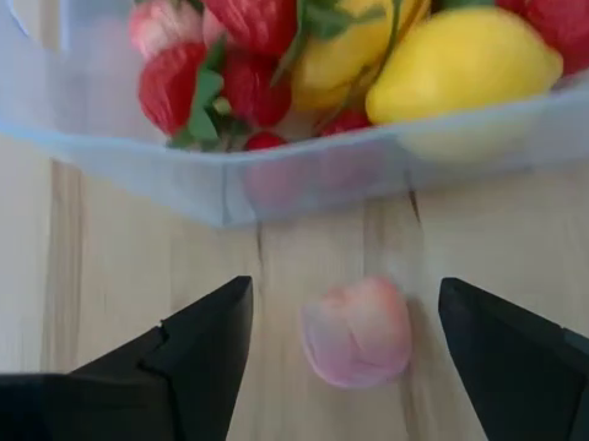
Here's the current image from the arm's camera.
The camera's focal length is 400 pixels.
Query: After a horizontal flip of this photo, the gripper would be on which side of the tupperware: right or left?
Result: left
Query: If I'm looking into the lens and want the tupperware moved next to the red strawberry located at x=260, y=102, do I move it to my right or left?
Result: left
